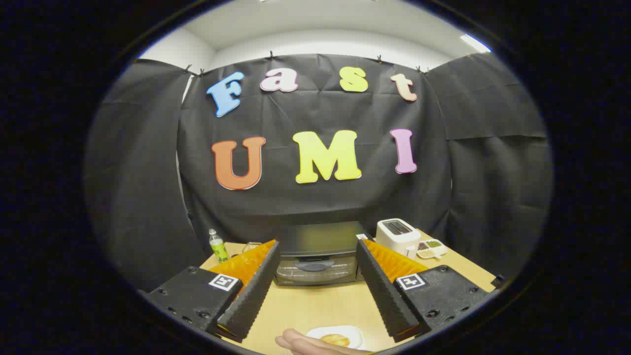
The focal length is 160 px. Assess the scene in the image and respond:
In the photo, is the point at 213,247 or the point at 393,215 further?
the point at 393,215

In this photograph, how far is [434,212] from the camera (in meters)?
0.81

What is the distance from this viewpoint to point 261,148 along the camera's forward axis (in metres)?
0.72

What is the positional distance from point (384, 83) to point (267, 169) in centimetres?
93.5

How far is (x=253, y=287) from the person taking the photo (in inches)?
2.60

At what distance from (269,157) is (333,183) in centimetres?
34.1

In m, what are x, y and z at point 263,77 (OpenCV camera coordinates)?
(-0.341, -0.720, 0.716)

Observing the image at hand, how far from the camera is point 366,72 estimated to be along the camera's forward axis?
76.5cm

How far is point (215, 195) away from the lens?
0.68 metres

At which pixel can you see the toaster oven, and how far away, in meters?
[317,253], 0.371 meters

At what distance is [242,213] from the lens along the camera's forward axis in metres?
0.70

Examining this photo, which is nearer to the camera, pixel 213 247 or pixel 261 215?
pixel 213 247

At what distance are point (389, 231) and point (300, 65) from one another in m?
1.13

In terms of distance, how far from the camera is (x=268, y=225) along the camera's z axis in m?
0.72

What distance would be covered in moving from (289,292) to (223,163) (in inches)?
28.19

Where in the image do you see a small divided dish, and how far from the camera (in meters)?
(431, 247), 0.486 meters

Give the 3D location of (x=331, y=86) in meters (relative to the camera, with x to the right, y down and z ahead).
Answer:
(0.067, -0.623, 0.758)

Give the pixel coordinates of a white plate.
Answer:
(353,333)

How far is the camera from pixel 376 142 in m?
0.78

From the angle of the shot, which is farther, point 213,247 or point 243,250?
point 243,250
